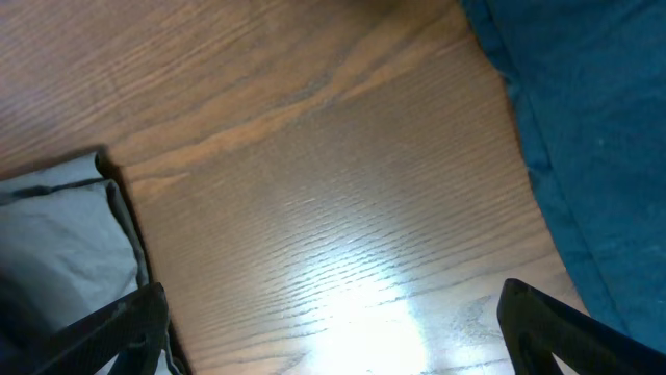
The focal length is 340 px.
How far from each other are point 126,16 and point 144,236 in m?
0.185

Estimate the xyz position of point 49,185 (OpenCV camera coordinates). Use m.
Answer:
(-0.257, 0.000, 0.306)

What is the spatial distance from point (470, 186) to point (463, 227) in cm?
3.1

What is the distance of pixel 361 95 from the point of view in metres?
0.250

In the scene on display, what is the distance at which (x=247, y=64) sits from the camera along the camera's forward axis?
0.260 metres

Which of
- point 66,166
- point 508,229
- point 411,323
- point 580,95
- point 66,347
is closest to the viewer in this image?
point 66,347

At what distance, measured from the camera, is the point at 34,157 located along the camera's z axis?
0.305 m

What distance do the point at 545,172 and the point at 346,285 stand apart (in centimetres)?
17.0

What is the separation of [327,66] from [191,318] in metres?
0.248

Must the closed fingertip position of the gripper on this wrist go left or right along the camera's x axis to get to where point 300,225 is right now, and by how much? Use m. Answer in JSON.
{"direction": "left", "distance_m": 0.024}

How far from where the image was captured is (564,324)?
69 mm

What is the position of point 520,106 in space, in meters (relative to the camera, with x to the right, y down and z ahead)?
(0.130, -0.054, 0.228)

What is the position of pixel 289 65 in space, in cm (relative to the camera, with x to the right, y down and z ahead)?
(-3.0, -9.1, 25.5)

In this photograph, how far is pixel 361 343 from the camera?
0.281 metres

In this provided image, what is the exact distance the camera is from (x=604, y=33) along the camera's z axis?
0.208 m

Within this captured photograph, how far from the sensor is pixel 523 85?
22.5 cm

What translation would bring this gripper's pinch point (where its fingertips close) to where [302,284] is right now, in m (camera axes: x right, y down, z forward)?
(-0.023, 0.047, 0.187)

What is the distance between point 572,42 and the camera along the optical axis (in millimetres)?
212

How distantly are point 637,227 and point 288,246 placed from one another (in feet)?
0.809

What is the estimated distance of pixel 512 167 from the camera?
0.241 meters

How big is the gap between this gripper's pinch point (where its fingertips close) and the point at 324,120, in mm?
184

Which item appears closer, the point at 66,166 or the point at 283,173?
the point at 283,173

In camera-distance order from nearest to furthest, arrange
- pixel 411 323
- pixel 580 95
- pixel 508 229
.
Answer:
pixel 580 95, pixel 508 229, pixel 411 323

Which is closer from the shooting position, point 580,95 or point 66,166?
point 580,95

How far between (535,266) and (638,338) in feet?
0.267

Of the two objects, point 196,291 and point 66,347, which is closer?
point 66,347

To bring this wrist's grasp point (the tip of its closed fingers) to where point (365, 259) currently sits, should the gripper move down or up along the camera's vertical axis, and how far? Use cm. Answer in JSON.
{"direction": "down", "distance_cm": 2.4}
